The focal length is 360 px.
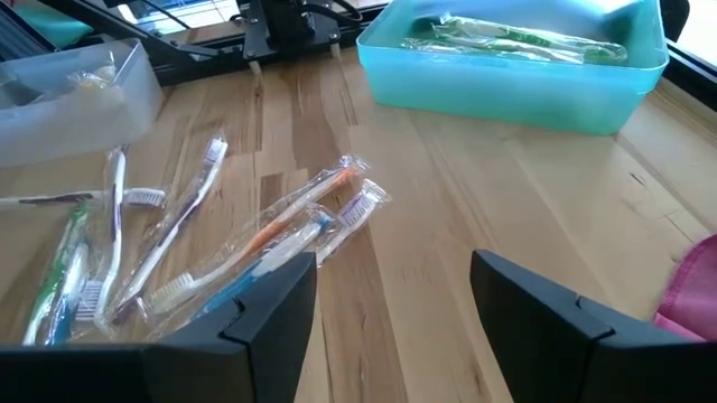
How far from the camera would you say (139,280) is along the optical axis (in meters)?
0.27

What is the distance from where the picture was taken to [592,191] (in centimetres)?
27.7

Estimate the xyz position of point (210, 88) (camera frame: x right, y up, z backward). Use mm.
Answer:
(-198, 142, -458)

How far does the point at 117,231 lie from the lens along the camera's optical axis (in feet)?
0.98

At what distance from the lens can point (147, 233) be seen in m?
0.31

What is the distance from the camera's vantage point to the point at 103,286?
264 millimetres

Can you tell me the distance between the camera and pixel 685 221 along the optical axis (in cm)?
24.9

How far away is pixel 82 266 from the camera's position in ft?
0.92

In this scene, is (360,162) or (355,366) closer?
(355,366)

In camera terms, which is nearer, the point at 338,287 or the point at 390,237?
the point at 338,287

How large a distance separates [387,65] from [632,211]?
0.772 ft

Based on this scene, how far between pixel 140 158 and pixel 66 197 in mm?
75

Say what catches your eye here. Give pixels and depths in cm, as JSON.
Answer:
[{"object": "light teal bin", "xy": [515, 67], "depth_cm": 29.8}]

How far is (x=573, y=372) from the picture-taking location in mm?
63

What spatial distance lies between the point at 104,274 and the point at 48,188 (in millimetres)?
170

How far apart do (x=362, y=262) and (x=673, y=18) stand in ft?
1.44

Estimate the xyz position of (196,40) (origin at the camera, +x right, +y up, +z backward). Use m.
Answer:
(-0.262, 0.247, -0.556)

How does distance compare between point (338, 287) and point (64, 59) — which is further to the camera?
point (64, 59)
